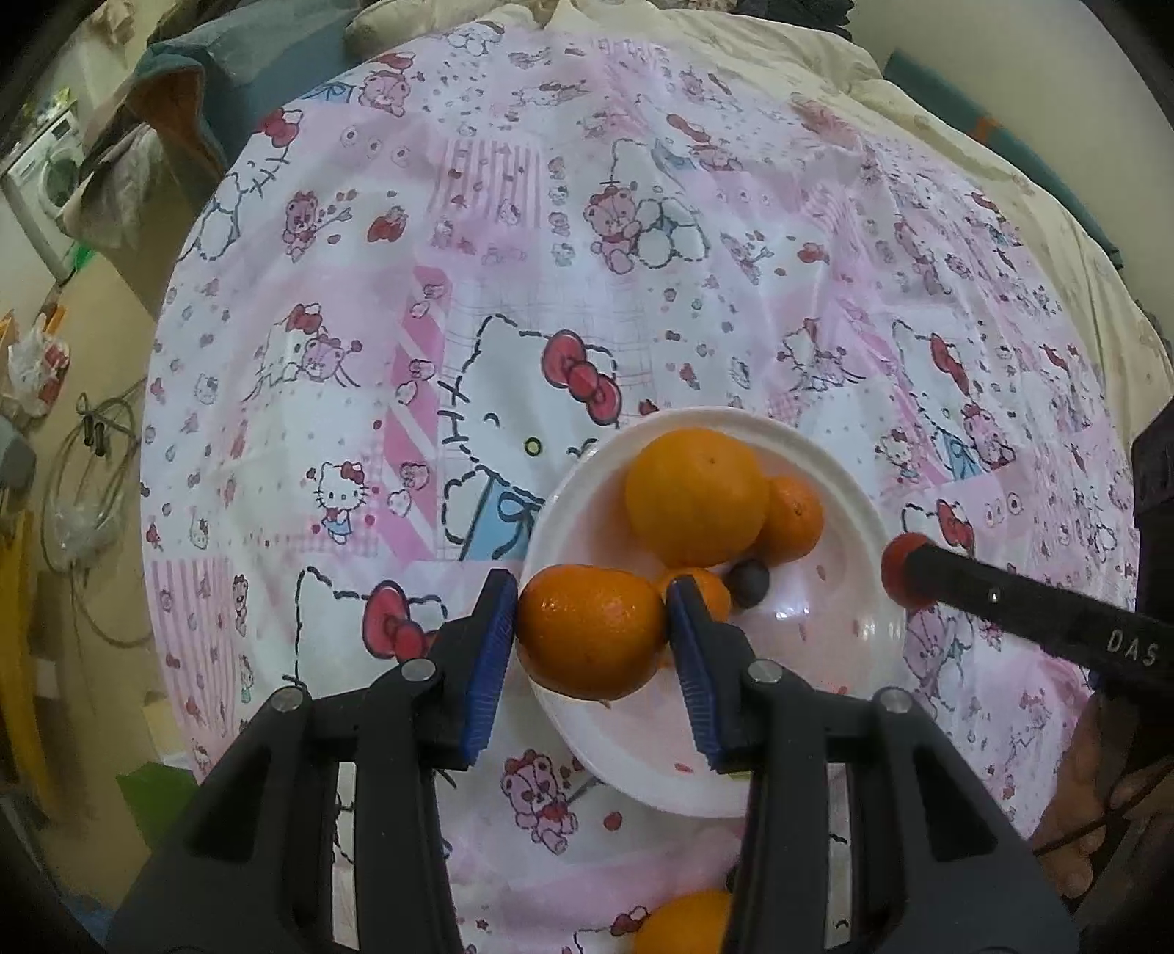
Question: Looking at the picture, what's the actual width of the large orange seen at x=695, y=488?
A) 1.5 inches B) 2.5 inches
Answer: B

Question: Estimate depth: the large orange seen at x=695, y=488.
A) 7.0 inches B) 2.5 inches C) 3.6 inches D) 5.0 inches
Answer: A

Question: camera to the pink plate seen at x=825, y=617 distance pls
A) 1.7 inches B) 2.9 inches C) 8.3 inches D) 4.9 inches
Answer: C

